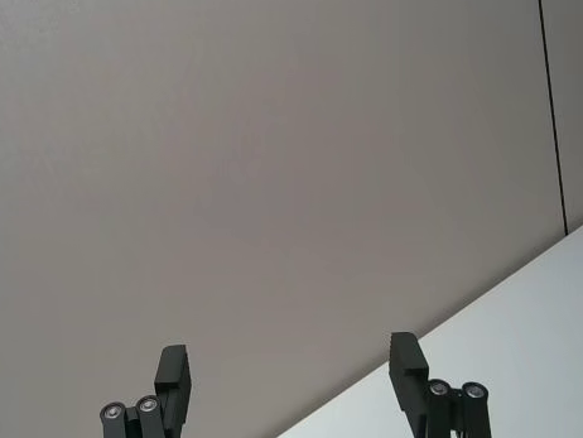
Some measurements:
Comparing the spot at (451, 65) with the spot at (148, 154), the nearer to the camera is the spot at (148, 154).
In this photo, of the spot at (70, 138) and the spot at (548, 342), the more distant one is the spot at (548, 342).
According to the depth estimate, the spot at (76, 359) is 13 in from the camera.
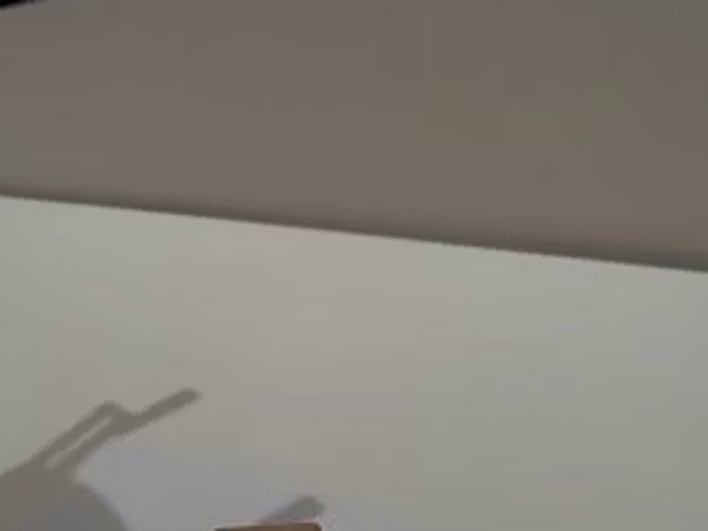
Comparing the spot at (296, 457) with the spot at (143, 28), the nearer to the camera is the spot at (296, 457).
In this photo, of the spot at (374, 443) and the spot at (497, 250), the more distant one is the spot at (497, 250).
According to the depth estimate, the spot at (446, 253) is 19 in from the camera.
